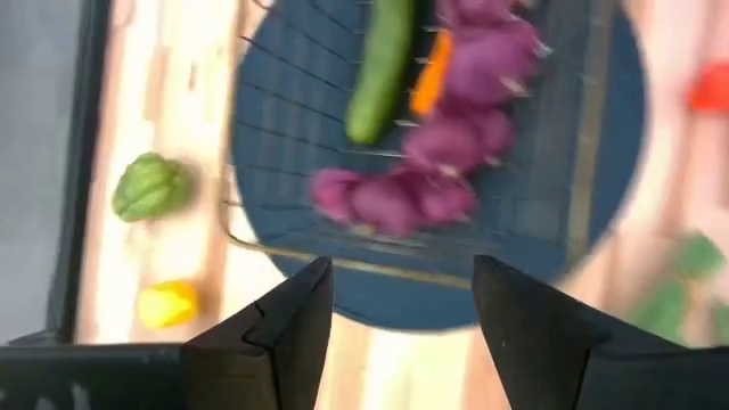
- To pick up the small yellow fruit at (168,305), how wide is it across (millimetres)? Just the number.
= 43
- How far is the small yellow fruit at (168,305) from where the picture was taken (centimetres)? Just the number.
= 37.6
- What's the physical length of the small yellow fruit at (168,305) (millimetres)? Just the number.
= 62
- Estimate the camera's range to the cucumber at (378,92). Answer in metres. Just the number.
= 0.302
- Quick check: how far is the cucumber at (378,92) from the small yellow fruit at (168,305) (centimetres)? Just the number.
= 29.9
